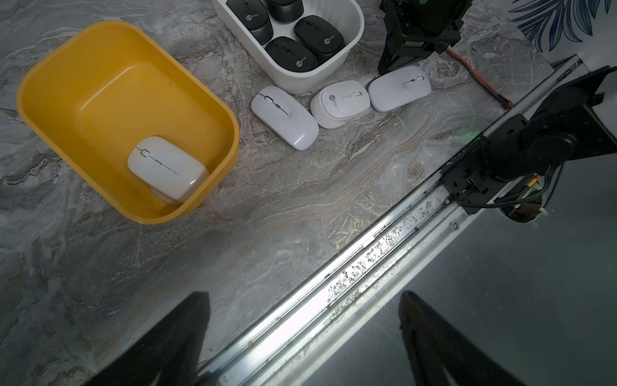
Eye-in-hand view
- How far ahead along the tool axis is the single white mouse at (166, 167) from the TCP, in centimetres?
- 19.7 centimetres
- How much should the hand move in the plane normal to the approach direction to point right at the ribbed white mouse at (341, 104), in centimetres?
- right by 5.5 centimetres, then up by 4.2 centimetres
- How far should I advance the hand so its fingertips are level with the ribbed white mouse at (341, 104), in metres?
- 0.279 metres
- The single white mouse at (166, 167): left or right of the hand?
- left
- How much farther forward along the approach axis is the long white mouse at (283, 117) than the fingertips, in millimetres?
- 265 millimetres
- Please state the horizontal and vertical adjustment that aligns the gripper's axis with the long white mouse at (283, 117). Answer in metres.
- left by 0.031 metres, then up by 0.026 metres
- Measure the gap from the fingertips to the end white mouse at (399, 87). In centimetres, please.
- 36.7 centimetres
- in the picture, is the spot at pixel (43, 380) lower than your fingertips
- yes
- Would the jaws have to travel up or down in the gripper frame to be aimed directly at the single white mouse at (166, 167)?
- down
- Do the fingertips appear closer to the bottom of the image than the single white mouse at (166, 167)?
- yes
